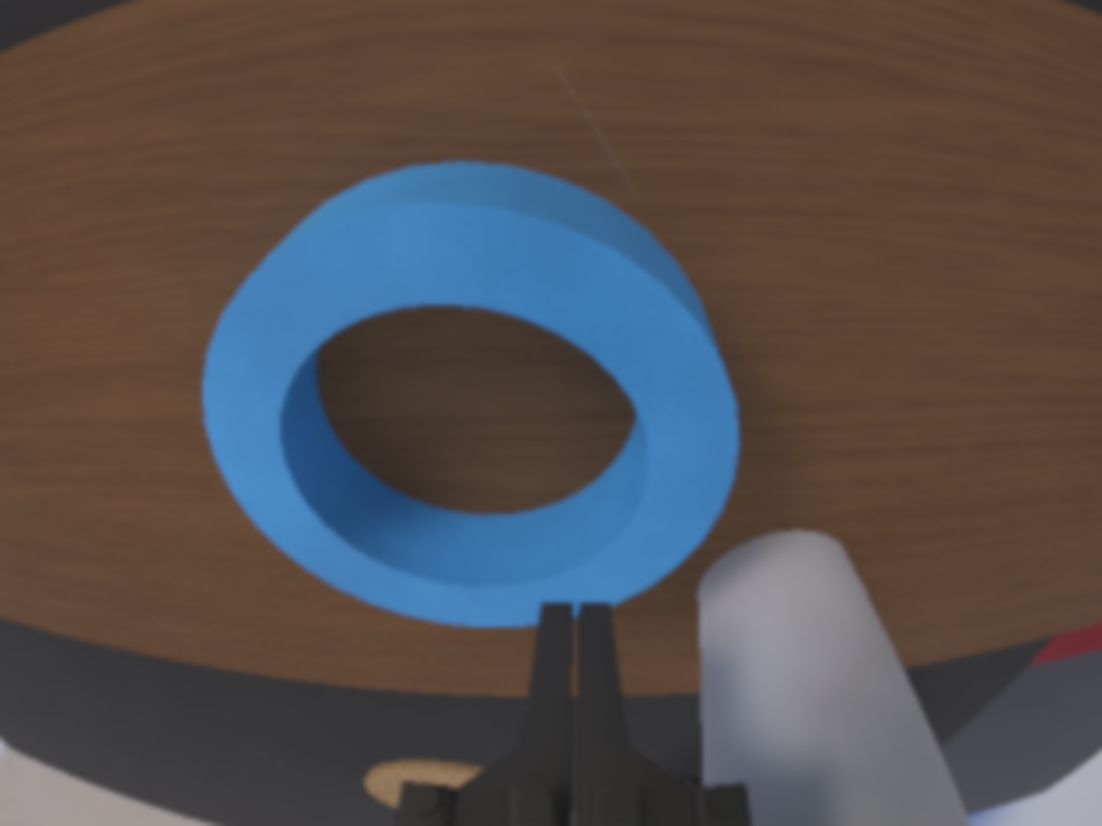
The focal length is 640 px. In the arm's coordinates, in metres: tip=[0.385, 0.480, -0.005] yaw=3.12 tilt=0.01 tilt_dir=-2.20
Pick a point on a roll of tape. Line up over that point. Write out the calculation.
Roll of tape: pixel (502, 264)
Going straight down, the gripper lands at: (574, 449)
Offset right in the picture ~ -0.012 m
Offset up in the picture ~ 0.059 m
Picture right, in the arm's axes = (cos(yaw), sin(yaw)) = (cos(3.12), sin(3.12)) = (-1.000, 0.022)
Picture up, in the arm's axes = (-sin(yaw), cos(yaw)) = (-0.022, -1.000)
Move = offset right * picture right + offset up * picture up = -0.012 * (-1.000, 0.022) + 0.059 * (-0.022, -1.000) = (0.011, -0.059) m
New position = tip + move = (0.385, 0.480) + (0.011, -0.059) = (0.396, 0.421) m
Length of the move = sqrt(0.011**2 + (-0.059)**2) = 0.060 m
Lined up already (within 0.02 m)? 0.060 >= 0.02, so no
